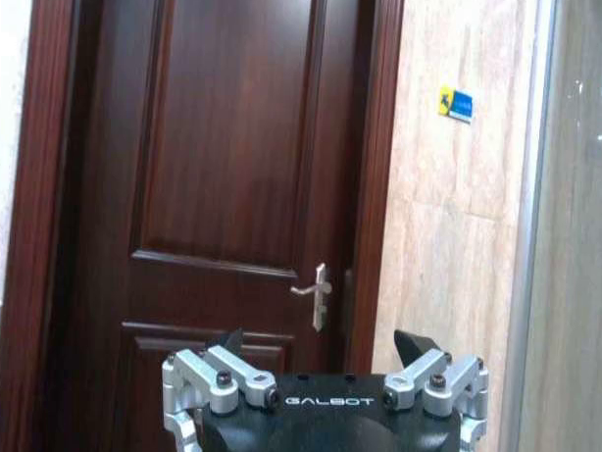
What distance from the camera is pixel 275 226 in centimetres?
91.7

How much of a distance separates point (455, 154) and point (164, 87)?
842mm

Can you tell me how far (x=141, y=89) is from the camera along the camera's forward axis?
824 mm

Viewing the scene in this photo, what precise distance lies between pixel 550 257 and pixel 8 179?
1472 mm

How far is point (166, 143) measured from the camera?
841mm

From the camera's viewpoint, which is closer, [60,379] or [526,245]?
[60,379]

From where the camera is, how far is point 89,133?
0.784 meters

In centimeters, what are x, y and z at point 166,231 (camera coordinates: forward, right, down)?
(83.9, -35.2, 1.1)

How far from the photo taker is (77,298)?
78.0 centimetres

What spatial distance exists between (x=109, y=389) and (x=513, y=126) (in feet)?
4.309

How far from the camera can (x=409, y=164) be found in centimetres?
92.3

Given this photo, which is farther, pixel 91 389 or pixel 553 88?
pixel 553 88

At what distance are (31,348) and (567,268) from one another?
149.9 centimetres

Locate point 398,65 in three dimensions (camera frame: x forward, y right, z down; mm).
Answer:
(890, 272, -336)

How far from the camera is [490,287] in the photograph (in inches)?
39.14

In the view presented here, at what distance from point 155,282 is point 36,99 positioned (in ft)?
1.273

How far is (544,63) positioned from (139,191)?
4.139ft

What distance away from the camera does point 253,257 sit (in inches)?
35.43

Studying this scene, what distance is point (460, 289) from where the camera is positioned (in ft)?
3.163

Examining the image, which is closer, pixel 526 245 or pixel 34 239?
pixel 34 239

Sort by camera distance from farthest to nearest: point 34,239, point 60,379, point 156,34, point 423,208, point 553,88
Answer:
point 553,88, point 423,208, point 156,34, point 60,379, point 34,239

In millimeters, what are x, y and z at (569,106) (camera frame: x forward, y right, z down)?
(1059, 897, -300)

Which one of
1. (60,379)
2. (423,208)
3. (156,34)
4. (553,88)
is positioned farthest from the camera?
(553,88)
